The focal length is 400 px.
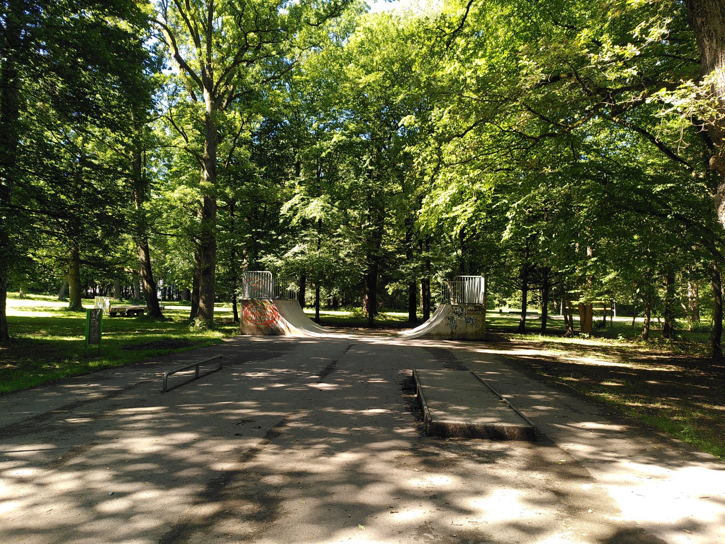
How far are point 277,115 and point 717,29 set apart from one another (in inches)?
774

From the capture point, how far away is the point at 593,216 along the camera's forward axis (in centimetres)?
1003

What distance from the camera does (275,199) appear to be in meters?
20.9

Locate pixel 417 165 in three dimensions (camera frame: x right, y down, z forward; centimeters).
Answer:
(200, -388, 1450)

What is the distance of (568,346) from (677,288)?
6.96 m

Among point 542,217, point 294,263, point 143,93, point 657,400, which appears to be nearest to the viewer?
point 657,400

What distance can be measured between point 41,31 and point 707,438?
14190mm

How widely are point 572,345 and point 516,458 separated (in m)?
14.3

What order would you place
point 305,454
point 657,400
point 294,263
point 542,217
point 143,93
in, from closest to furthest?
1. point 305,454
2. point 657,400
3. point 143,93
4. point 542,217
5. point 294,263

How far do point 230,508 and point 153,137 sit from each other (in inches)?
612

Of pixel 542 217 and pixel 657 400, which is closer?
pixel 657 400

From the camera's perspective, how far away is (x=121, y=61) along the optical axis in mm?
10016

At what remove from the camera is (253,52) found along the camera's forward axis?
1788 cm

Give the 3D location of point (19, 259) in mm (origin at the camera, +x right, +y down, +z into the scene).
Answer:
(-7769, -283, 9039)

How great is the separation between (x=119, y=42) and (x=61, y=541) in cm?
1152

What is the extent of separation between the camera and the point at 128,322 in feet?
68.3

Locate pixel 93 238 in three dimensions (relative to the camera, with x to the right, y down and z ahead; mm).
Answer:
(-7256, -914, 10750)

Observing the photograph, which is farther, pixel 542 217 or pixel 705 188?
pixel 542 217

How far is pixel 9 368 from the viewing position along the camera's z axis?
28.3 ft

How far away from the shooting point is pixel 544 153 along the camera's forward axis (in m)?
11.7

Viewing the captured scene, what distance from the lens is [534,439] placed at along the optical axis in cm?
514

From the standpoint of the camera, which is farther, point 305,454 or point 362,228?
point 362,228

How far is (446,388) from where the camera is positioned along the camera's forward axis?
23.0 ft
